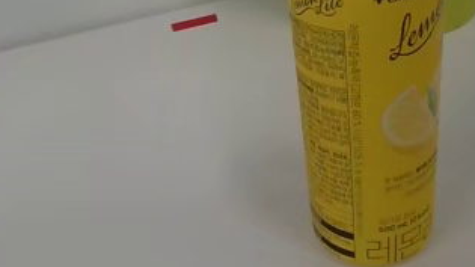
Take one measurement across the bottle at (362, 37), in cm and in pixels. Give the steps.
Real size ≈ 6.0 cm
Endpoints: (293, 37), (441, 37)
Size in the image = 441 - 293 = 148 px
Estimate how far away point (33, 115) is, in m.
0.501
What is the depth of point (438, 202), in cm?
33.7
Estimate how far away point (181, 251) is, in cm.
34.2
